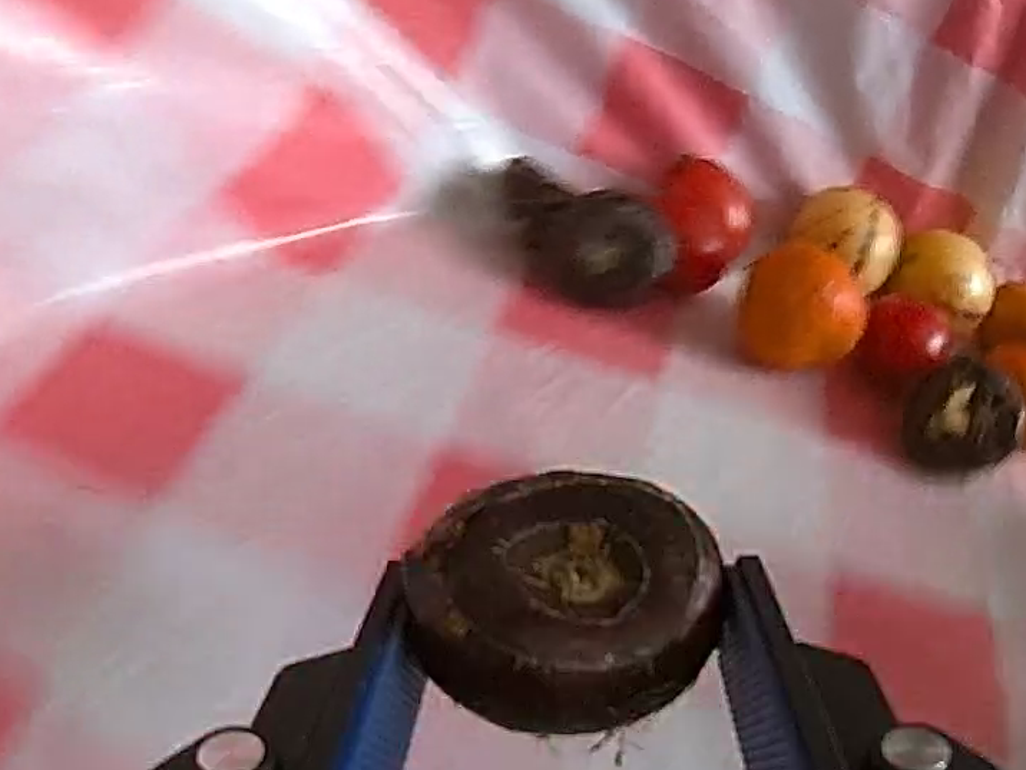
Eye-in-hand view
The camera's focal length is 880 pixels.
> Give your best guess for how wide the small dark brown round fruit @ (562, 600) is.
3.9cm.
> How far is the small dark brown round fruit @ (562, 600) to the red tomato @ (712, 217)?
23.1cm.
> Estimate depth: the small dark brown round fruit @ (562, 600).
10.5cm.
> Find the true width of the large orange @ (800, 296).
4.3cm.
